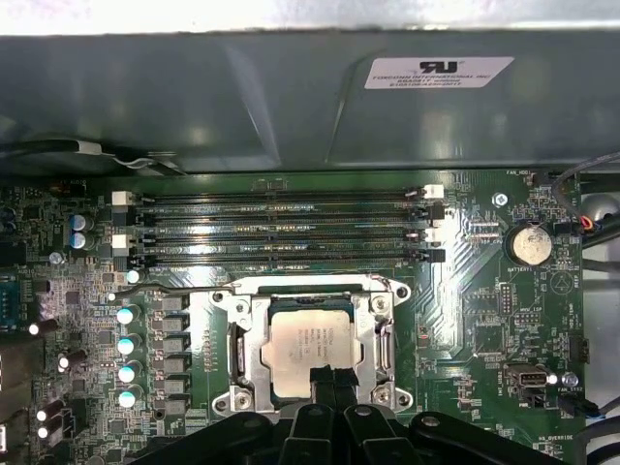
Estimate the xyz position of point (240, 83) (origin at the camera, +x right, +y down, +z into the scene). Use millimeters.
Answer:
(-17, -37, 93)

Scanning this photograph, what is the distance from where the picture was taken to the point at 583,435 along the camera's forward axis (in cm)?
18.5

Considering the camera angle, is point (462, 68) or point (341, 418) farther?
point (341, 418)

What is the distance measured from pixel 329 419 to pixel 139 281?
0.134m

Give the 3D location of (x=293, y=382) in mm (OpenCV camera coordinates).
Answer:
(-8, 72, 191)

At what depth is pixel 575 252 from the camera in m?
0.201

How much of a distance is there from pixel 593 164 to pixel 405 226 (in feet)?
0.282

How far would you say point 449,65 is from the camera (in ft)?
0.278

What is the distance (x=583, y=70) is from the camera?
87 millimetres

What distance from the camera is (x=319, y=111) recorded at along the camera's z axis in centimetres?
11.4

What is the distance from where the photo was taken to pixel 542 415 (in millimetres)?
201

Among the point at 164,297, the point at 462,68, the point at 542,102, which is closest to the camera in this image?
the point at 462,68

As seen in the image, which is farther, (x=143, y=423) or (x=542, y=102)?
(x=143, y=423)

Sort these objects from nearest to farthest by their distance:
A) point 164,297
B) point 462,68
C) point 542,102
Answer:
point 462,68, point 542,102, point 164,297

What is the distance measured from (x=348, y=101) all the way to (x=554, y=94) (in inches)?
2.18

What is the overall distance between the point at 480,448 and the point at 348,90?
97mm

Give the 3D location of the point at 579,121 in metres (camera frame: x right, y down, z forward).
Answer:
(0.090, -0.039, 0.127)

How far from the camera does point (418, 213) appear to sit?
0.620 feet

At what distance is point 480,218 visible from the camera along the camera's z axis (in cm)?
20.1

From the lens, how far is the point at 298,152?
0.534 ft

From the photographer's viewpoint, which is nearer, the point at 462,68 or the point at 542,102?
the point at 462,68

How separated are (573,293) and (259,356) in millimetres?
169

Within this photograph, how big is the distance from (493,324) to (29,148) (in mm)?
223
